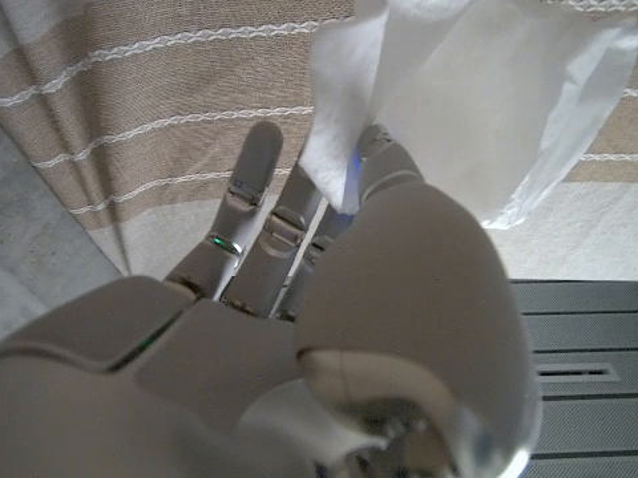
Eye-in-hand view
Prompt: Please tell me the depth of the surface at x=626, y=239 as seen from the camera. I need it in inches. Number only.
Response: 26.4

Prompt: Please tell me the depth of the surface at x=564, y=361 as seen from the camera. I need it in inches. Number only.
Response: 52.2

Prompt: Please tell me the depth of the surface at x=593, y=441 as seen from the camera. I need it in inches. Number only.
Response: 45.7

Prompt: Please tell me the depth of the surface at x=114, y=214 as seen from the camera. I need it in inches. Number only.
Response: 26.2

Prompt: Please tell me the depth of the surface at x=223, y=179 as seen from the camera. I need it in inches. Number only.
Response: 23.9

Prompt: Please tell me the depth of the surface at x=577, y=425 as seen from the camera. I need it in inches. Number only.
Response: 46.9

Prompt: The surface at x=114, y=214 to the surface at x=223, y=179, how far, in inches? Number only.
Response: 10.5

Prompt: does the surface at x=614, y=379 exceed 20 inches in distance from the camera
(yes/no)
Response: yes

